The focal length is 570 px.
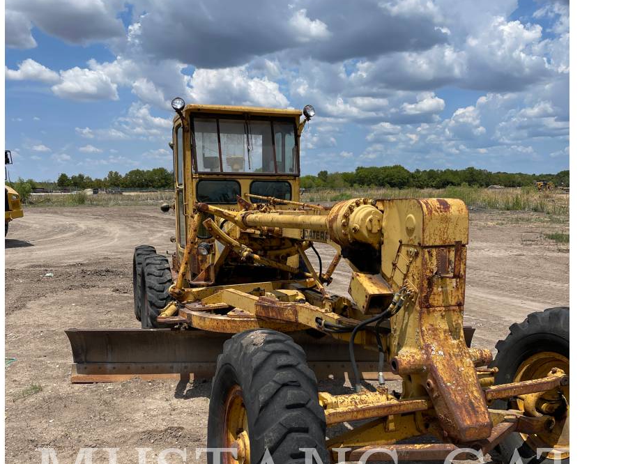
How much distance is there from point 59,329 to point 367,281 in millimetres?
5578

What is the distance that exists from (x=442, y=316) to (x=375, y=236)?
67 cm

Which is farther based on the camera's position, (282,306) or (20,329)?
(20,329)

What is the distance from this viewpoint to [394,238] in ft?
11.0

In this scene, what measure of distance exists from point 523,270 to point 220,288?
9.40m

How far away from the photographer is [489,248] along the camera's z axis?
1720cm

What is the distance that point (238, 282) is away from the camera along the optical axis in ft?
22.0

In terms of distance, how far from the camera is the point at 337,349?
5.59 meters

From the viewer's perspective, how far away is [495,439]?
123 inches

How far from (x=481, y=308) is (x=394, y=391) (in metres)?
4.23

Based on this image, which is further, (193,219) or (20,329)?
(20,329)

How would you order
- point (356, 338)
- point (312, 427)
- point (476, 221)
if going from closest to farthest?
point (312, 427) < point (356, 338) < point (476, 221)

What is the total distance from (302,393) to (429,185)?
51860mm

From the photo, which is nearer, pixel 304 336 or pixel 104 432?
pixel 104 432

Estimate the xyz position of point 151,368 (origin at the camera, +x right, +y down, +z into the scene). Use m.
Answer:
(-1.59, 1.37, 5.58)

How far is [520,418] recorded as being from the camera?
3.37 metres

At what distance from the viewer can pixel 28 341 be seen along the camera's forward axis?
6860 millimetres

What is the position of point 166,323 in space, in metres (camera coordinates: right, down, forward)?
(-1.45, 0.93, 5.66)

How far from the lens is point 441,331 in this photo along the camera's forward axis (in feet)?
10.3

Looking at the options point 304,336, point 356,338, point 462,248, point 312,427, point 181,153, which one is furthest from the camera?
point 181,153

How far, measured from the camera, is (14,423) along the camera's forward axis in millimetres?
4512

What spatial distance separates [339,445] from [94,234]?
70.4 ft

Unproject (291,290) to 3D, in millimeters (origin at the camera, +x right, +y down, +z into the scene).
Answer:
(-185, 604, 5866)
